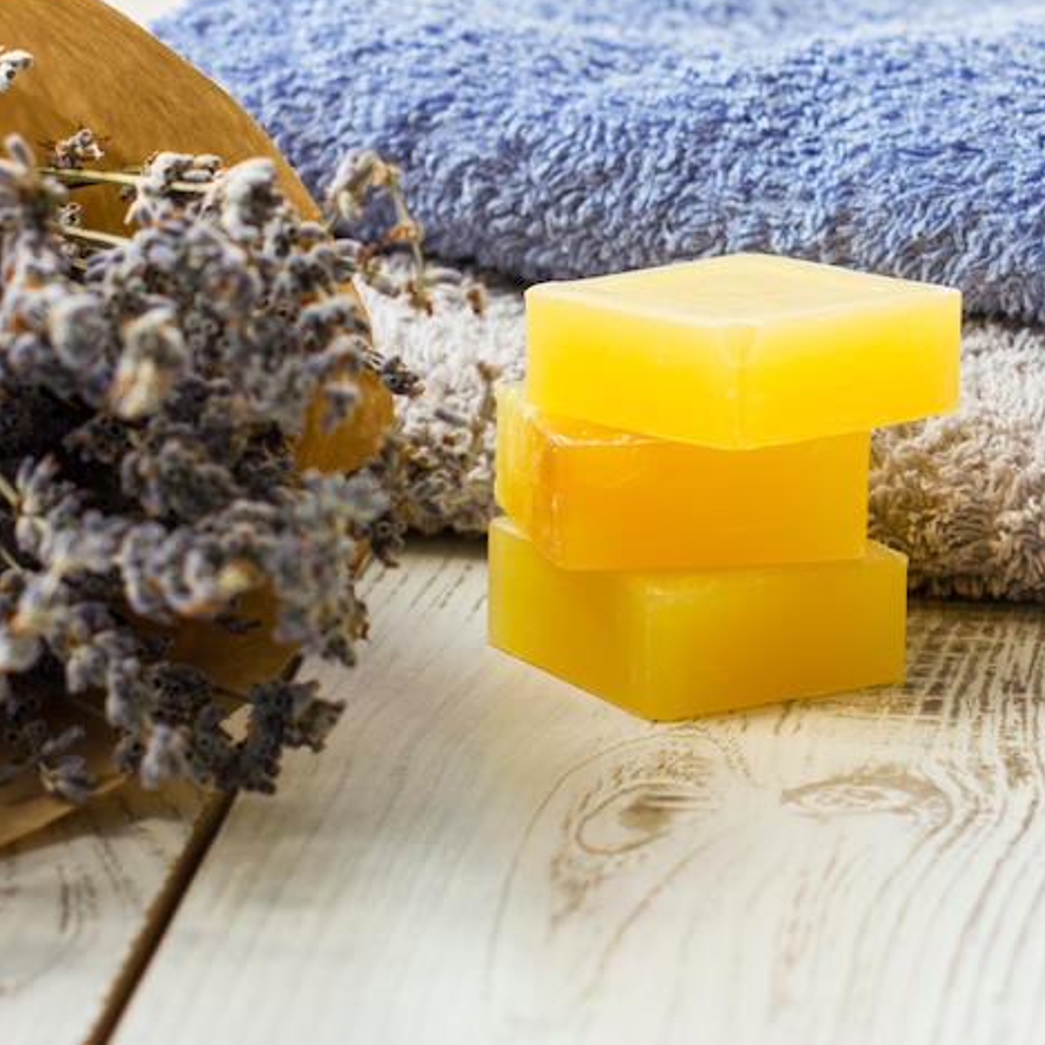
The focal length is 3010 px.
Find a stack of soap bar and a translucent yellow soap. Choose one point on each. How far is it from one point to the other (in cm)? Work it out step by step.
Stack of soap bar: pixel (709, 482), depth ≈ 52.2 cm
Translucent yellow soap: pixel (745, 348), depth ≈ 50.0 cm
Gap in the image plane ≈ 2.4 cm
Depth gap = 52.2 − 50.0 = 2.2 cm
Straight-line distance = √(gap in the image plane² + depth gap²) = √(2.4² + 2.2²) = 3.3 cm
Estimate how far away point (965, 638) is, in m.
0.564
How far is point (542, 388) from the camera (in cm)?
53.4
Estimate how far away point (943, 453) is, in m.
0.573
